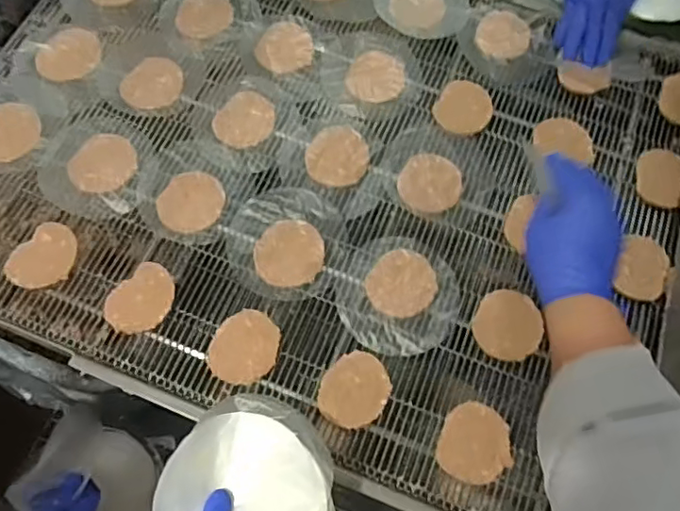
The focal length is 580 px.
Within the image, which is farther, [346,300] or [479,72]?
[479,72]

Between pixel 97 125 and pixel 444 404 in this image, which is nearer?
pixel 444 404

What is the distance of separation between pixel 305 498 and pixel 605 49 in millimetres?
603

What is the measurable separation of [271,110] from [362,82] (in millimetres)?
113

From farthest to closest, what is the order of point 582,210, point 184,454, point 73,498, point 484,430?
point 73,498
point 484,430
point 582,210
point 184,454

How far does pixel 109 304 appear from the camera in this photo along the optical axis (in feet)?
1.847

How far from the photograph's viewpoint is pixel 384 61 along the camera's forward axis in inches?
27.15

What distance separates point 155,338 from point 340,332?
0.178 m

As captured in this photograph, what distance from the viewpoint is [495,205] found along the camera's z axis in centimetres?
63.4

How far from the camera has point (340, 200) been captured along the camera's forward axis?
2.032ft

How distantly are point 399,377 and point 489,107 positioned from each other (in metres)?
0.335

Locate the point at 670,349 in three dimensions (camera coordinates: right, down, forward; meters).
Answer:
(0.286, 0.081, 0.506)

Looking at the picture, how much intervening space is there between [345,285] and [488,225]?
17.2 centimetres

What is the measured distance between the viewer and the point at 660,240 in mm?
637

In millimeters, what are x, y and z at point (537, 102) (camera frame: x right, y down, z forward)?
(233, -181, 690)

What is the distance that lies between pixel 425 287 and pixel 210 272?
0.218 meters

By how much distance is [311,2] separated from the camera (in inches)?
28.47

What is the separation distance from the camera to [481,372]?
56.0 cm

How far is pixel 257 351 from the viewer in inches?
21.47

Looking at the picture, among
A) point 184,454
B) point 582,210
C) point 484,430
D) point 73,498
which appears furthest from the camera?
point 73,498

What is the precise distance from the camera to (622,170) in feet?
2.167

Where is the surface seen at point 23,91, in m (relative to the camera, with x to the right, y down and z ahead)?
(-0.356, -0.184, 0.647)
